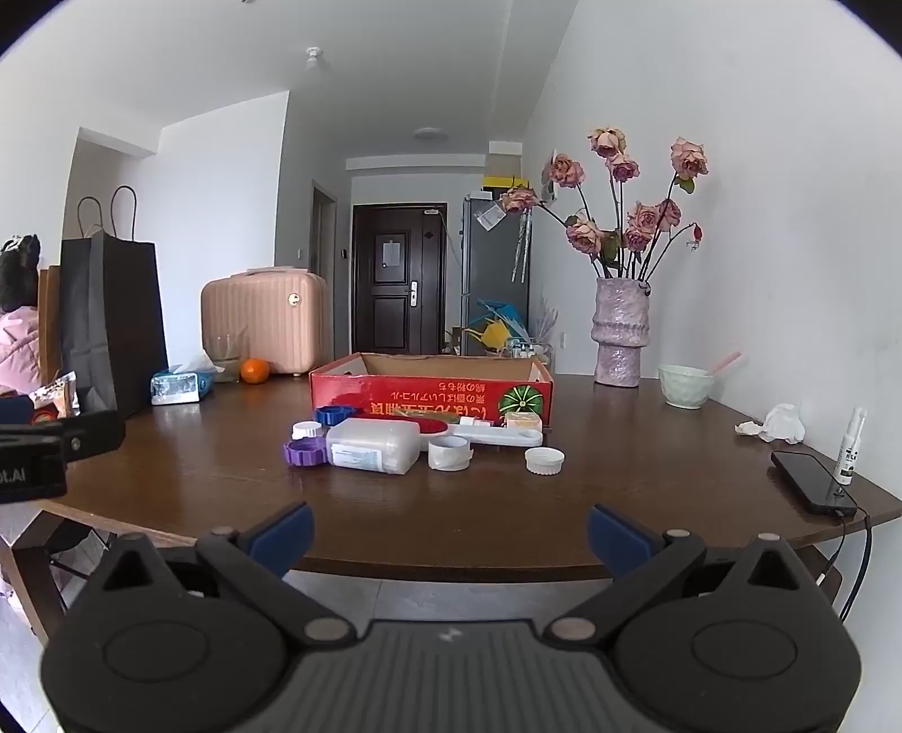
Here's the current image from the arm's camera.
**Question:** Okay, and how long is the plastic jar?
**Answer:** 9.7 centimeters

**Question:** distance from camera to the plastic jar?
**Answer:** 40.7 centimeters

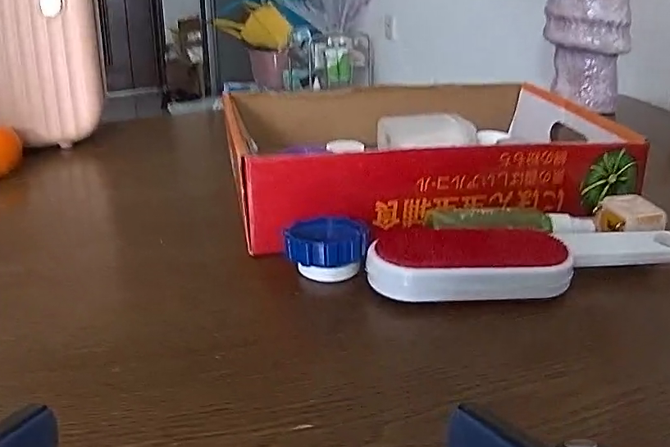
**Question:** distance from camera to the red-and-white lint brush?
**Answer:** 34.0 centimeters

